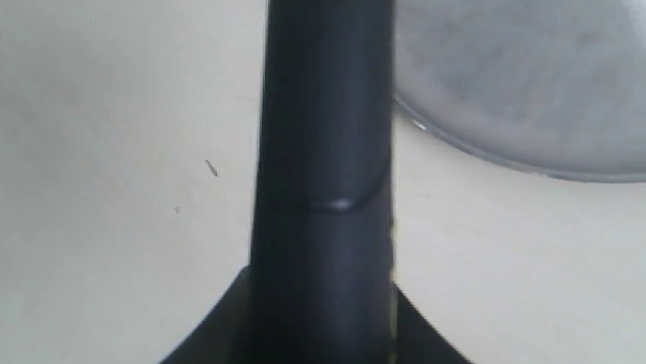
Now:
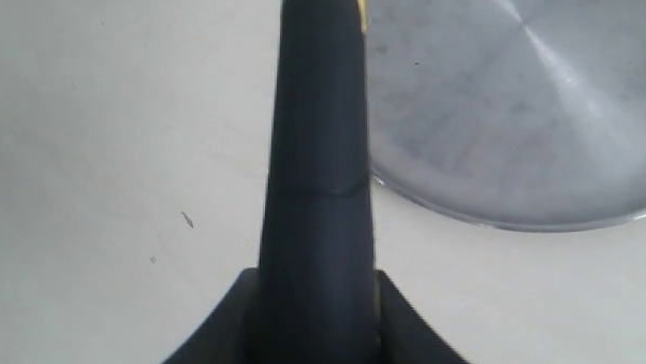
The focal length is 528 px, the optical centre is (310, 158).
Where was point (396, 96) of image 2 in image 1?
[440, 27]
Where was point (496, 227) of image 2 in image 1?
[552, 176]
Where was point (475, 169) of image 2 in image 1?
[531, 110]
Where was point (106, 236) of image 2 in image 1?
[131, 182]
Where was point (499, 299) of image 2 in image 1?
[552, 257]
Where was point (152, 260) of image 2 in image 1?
[177, 207]
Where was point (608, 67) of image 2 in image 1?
out of view
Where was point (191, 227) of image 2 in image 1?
[215, 175]
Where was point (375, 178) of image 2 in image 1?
[413, 123]
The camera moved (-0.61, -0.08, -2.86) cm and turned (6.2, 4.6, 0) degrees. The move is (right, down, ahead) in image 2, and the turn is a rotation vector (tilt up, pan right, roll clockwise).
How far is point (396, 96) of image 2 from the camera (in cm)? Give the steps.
Same point in image 1: (440, 27)
Lens distortion: small
With the camera's turn undone = (440, 27) rotated by (-6.2, -4.6, 0) degrees = (394, 88)
Shift in y = 88 - 96 = -8 px, too small to triangulate
Estimated depth: about 34.0 cm
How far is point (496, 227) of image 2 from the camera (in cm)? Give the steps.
Same point in image 1: (552, 176)
Lens distortion: small
With the camera's turn undone = (552, 176) rotated by (-6.2, -4.6, 0) degrees = (504, 232)
Shift in x = 504 - 496 = 8 px, too small to triangulate
Estimated depth: about 28.1 cm
